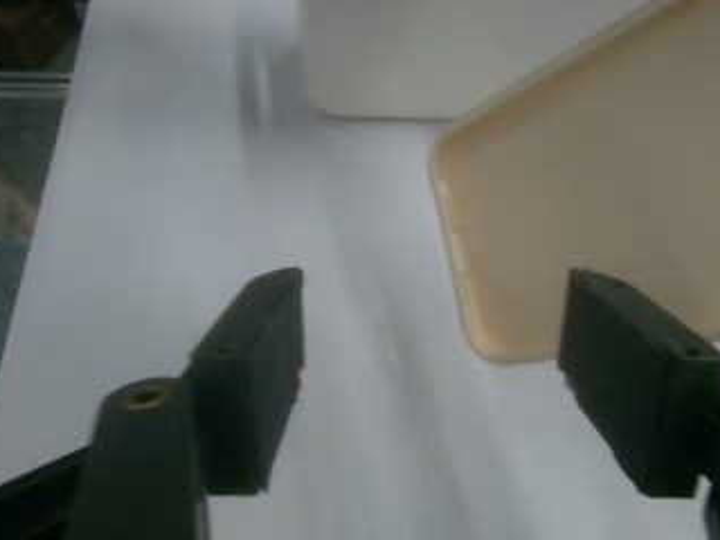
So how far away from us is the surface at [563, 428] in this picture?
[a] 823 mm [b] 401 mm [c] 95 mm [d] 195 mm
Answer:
d
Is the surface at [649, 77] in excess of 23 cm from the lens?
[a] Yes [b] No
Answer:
b
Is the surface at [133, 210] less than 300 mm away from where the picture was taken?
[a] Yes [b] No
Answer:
a
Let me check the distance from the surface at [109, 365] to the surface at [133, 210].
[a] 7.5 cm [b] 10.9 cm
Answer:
a
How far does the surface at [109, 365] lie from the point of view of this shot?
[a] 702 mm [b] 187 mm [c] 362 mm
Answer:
b
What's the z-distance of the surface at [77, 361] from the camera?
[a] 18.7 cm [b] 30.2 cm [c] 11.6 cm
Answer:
a
